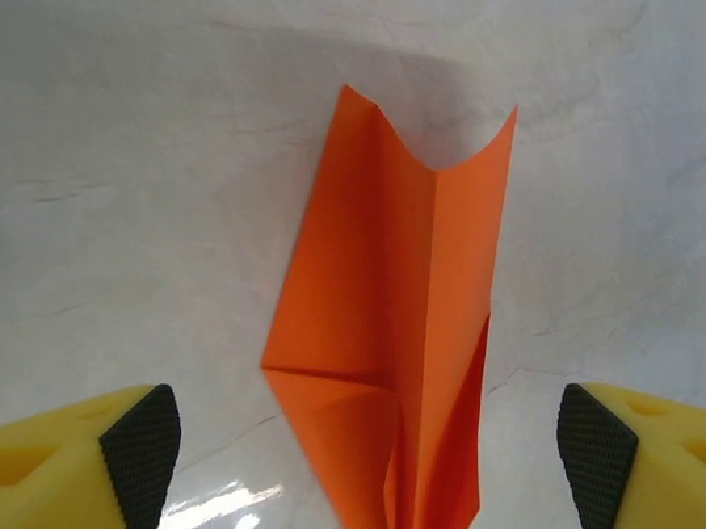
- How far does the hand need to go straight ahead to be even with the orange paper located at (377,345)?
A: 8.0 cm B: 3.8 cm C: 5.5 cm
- A
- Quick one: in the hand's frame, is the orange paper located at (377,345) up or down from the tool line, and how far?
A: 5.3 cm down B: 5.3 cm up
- A
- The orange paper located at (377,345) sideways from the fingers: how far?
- 0.5 cm right
